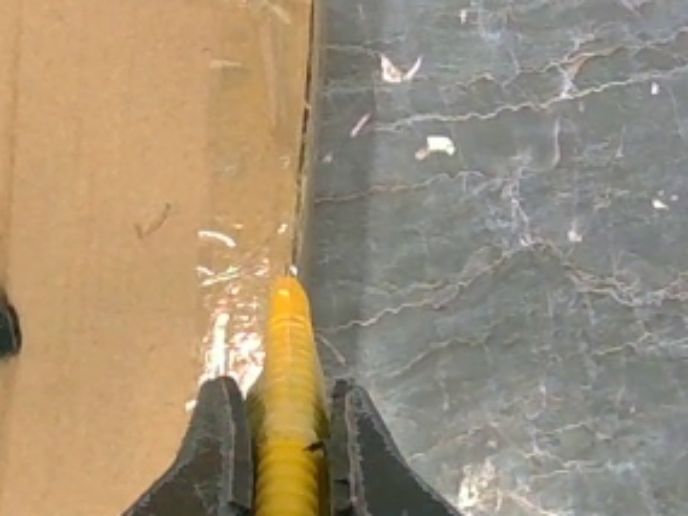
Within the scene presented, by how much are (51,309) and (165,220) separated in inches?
1.32

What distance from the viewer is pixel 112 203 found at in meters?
0.217

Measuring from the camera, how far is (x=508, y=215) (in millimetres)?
269

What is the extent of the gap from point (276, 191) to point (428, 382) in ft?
0.259

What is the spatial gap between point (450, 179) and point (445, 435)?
0.072 m

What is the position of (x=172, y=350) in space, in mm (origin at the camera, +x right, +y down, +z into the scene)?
(-40, 21, 216)

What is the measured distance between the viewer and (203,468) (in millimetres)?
108

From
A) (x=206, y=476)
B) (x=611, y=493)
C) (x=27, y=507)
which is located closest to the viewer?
(x=206, y=476)

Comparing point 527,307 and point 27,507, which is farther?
point 527,307

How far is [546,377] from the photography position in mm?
267

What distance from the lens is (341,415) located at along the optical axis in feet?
0.430

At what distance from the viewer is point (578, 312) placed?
0.268m

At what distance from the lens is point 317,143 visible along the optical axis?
269 mm

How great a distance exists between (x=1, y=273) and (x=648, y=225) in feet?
0.572

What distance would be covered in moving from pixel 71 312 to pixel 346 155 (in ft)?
0.303

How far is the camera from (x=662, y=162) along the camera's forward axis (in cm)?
27.1

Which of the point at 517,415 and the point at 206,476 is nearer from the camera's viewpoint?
the point at 206,476

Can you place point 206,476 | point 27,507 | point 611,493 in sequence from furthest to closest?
point 611,493 → point 27,507 → point 206,476

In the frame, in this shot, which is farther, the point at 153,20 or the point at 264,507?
the point at 153,20

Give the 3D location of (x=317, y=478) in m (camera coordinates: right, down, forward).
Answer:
(-0.003, 0.027, 0.115)

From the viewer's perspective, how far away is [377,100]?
270 mm

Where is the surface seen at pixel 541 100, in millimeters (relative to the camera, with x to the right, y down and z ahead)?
(56, -45, 272)

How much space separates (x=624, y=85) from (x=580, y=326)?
0.070m
